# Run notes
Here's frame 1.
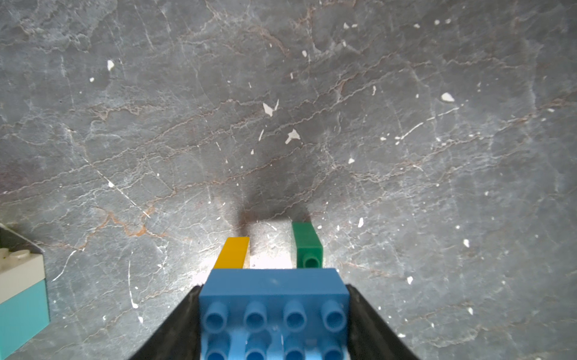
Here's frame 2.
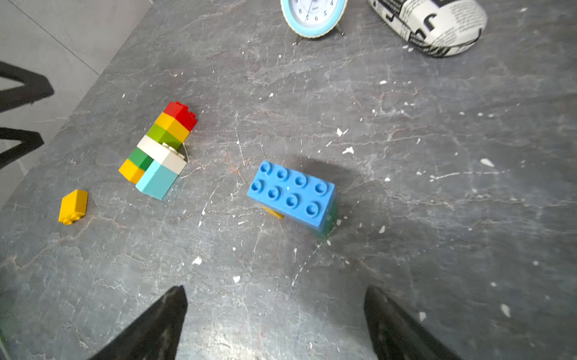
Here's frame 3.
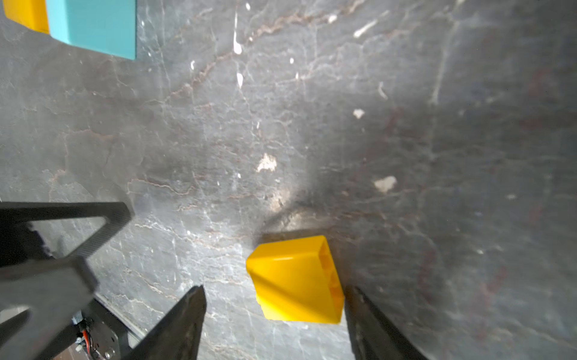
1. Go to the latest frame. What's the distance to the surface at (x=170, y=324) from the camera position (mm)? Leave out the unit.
69
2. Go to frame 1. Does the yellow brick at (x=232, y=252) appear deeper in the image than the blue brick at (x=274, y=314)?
yep
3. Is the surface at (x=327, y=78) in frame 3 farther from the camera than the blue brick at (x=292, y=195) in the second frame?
nope
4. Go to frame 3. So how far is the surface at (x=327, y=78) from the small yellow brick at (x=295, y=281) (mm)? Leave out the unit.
80
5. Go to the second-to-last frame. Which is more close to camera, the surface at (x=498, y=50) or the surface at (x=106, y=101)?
surface at (x=498, y=50)
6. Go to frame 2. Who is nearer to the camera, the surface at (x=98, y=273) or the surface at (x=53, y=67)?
surface at (x=98, y=273)
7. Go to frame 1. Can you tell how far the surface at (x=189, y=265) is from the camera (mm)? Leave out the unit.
158
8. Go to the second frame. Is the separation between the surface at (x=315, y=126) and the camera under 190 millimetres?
nope
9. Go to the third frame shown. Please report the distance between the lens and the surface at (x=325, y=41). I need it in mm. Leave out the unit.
76
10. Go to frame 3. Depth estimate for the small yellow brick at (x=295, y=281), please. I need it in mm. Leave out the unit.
90
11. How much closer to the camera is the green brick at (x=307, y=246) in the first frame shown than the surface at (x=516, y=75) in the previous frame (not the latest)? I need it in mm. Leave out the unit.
74
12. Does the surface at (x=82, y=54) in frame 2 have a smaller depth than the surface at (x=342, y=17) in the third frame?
nope
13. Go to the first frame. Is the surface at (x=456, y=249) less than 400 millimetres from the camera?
yep
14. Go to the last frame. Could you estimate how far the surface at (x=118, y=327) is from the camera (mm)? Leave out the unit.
220
